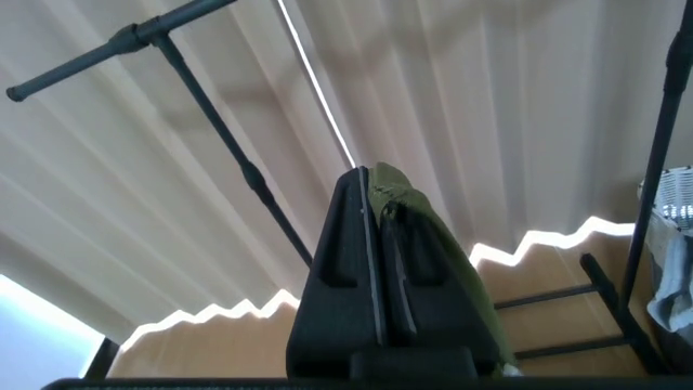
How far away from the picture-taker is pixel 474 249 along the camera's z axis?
124.3cm

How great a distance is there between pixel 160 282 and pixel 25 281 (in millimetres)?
454

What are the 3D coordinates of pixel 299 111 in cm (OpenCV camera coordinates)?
(-10.8, -20.3, 87.2)

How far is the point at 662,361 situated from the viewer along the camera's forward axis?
2.924 feet

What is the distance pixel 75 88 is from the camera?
2.695 feet

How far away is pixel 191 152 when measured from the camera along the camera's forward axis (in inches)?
36.04

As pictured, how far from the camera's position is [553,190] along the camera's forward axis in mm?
1031

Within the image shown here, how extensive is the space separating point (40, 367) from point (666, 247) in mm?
2004

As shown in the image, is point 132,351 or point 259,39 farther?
point 132,351

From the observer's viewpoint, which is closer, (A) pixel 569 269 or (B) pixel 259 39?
(B) pixel 259 39

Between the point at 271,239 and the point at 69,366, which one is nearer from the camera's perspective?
the point at 271,239

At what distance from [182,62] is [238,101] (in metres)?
0.324

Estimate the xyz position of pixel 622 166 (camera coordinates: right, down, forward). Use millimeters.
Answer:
(767, -73, 964)

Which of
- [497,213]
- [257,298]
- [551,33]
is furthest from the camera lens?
[257,298]

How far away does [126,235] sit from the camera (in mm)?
1179

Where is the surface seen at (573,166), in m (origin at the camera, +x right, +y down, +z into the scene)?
(0.635, -0.074, 0.970)

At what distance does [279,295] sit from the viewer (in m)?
1.439

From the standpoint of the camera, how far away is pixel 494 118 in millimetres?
862

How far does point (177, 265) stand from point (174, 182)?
410 mm

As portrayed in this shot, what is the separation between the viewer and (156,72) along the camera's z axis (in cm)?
78.6

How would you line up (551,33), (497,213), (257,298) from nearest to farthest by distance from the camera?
(551,33) → (497,213) → (257,298)

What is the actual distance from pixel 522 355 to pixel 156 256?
4.043 feet

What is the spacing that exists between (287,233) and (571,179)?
818 millimetres
